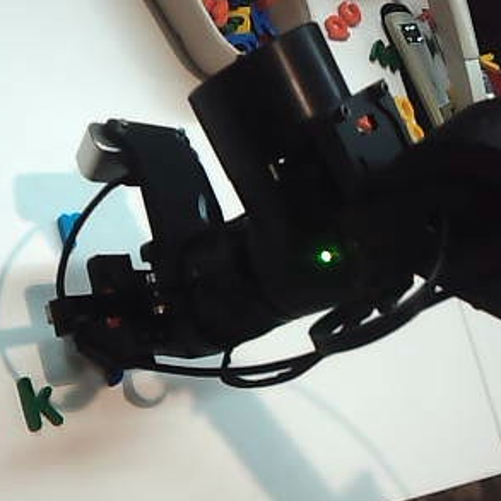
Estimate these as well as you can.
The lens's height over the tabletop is 419mm.
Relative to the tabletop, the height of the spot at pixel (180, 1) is 31mm.
